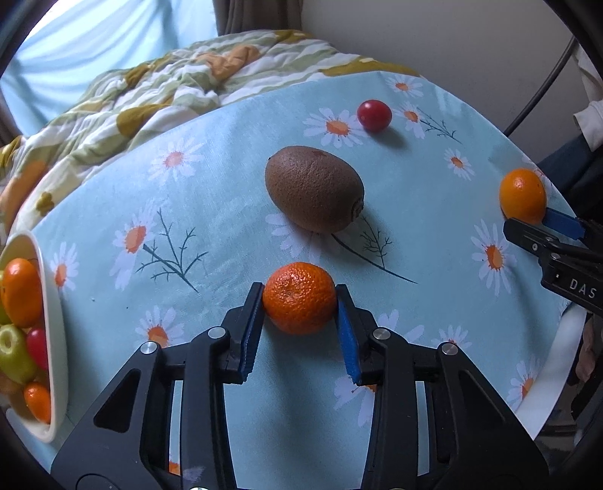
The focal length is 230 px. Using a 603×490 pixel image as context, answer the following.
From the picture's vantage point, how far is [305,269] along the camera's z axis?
0.107m

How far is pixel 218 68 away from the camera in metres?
0.542

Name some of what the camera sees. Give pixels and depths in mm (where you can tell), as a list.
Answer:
- bench (211, 211): 151 mm
- bowl (57, 339)
- mandarin (299, 298): 98 mm

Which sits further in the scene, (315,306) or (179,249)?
(179,249)

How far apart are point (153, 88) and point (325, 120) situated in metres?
0.743

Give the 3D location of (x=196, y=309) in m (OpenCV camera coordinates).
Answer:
(-0.061, 0.046, 0.122)

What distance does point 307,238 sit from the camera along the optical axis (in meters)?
0.145

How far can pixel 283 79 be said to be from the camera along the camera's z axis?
55.1 cm

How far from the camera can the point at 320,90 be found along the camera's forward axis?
0.226 meters

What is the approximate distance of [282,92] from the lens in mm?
220

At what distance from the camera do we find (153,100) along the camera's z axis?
1.690ft

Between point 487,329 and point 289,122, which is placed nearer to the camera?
point 487,329

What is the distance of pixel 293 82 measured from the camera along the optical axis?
510mm

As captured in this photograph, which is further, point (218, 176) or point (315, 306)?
point (218, 176)

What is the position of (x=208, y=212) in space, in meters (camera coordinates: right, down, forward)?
(-0.062, -0.012, 0.150)

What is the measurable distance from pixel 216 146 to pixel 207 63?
585 millimetres

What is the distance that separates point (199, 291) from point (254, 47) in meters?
0.829

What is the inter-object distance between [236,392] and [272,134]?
19.2 cm
